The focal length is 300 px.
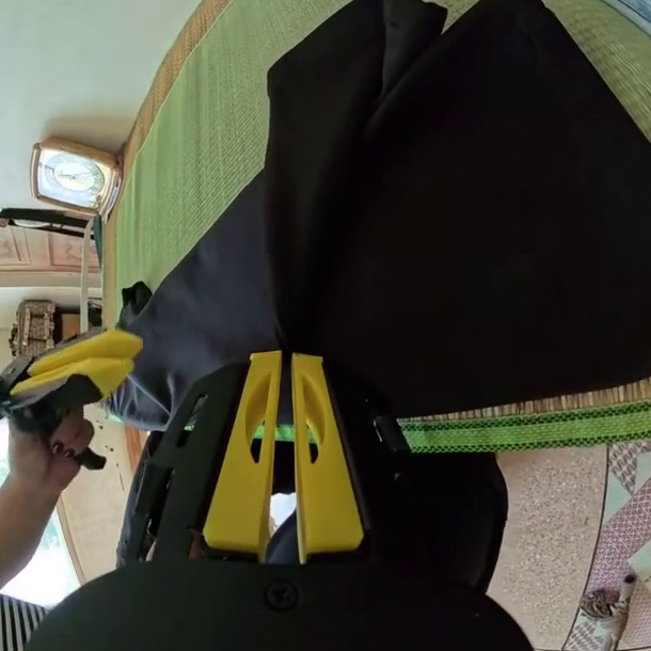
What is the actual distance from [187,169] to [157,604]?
0.574 meters

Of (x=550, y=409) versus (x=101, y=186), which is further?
(x=101, y=186)

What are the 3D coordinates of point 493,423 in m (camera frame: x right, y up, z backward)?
(0.085, -0.046, -0.133)

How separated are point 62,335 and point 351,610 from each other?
3150mm

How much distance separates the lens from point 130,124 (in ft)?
2.818

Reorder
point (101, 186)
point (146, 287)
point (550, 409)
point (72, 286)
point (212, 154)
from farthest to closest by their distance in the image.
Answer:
point (72, 286) → point (101, 186) → point (146, 287) → point (212, 154) → point (550, 409)

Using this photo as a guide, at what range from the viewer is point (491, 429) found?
133mm

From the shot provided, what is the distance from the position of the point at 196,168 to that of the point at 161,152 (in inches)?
10.62

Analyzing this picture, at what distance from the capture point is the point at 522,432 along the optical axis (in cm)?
12.4

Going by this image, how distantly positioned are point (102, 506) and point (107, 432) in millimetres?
960

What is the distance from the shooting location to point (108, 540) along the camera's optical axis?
2.435 meters

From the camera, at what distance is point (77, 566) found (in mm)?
2021

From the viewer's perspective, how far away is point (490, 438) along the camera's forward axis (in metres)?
0.133

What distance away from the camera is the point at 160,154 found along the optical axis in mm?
582

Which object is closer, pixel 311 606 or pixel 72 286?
pixel 311 606

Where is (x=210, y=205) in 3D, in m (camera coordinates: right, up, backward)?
(-0.154, 0.171, -0.382)

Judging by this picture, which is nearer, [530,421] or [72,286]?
[530,421]

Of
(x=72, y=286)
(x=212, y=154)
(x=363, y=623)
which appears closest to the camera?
(x=363, y=623)

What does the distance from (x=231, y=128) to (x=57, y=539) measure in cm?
450.6

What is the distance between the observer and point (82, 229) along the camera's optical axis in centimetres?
129.7

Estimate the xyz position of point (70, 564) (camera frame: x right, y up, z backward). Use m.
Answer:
(-3.107, -2.889, -2.024)

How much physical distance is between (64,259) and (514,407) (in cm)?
264.5

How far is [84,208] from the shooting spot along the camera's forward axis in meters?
1.098
